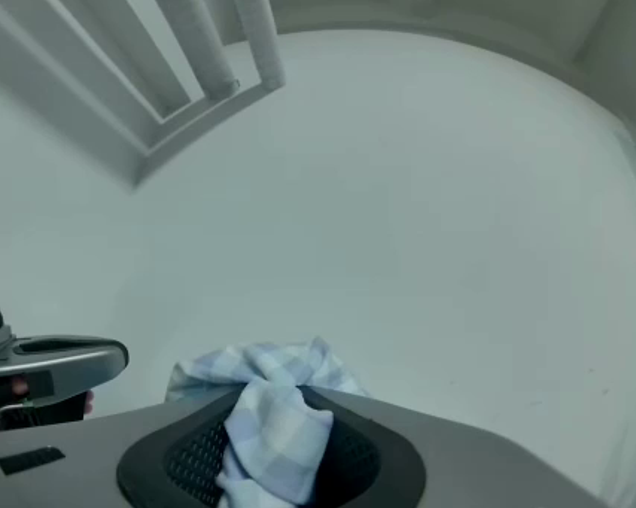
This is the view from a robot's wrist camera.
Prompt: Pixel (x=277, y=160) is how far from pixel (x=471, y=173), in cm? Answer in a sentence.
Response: I'd say 55.7cm.

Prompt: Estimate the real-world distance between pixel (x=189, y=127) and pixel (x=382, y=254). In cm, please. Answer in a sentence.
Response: I get 81.1cm.

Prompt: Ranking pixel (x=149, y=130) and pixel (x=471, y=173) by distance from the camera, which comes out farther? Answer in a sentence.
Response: Pixel (x=149, y=130) is the more distant one.

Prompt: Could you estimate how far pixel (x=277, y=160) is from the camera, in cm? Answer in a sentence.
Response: Pixel (x=277, y=160) sits about 62.9cm away.

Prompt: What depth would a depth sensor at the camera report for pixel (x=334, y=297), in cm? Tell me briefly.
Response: Approximately 50.3cm.

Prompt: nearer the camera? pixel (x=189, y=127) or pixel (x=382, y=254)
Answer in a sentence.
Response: Pixel (x=382, y=254) is the nearer one.

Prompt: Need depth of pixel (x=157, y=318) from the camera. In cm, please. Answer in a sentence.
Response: Its depth is about 49.9cm.

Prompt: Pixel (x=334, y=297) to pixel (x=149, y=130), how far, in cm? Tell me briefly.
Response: 94.2cm

